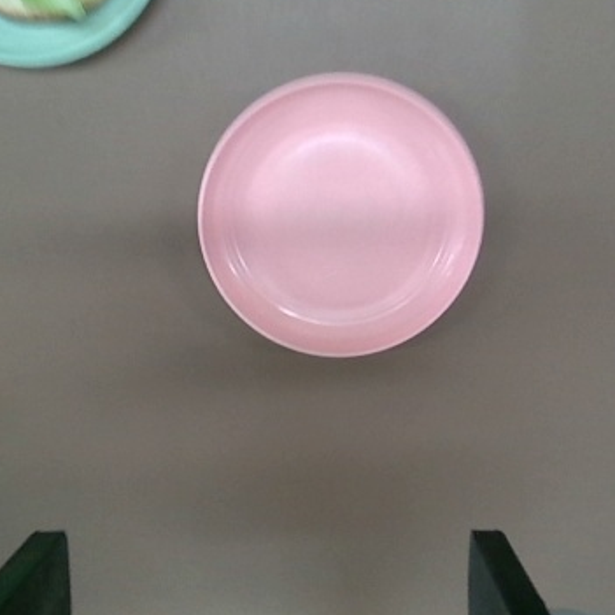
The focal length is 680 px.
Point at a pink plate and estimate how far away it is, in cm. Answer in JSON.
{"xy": [340, 195], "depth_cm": 49.0}
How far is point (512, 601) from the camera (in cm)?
11.8
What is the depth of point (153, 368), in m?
0.528
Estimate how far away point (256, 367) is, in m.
0.528
